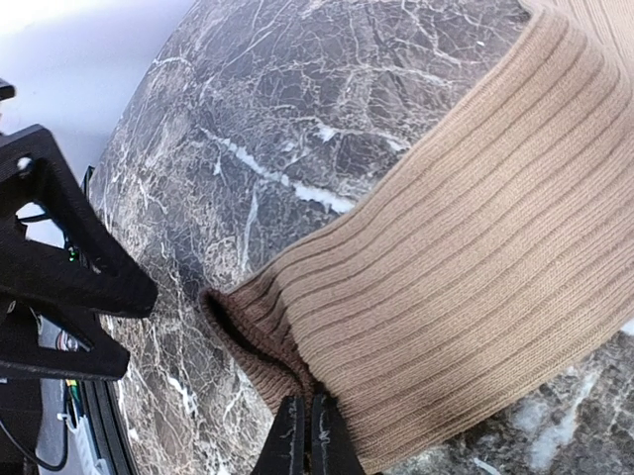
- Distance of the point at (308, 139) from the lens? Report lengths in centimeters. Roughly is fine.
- I'd estimate 13 cm.
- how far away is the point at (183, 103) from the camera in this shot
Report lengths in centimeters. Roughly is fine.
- It's roughly 24 cm from the lens.
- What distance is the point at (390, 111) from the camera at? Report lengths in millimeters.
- Somewhere near 111 mm.
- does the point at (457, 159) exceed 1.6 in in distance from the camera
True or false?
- True
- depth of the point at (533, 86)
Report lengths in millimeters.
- I'd estimate 74 mm.
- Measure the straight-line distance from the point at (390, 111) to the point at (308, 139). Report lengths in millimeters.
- Approximately 37 mm.
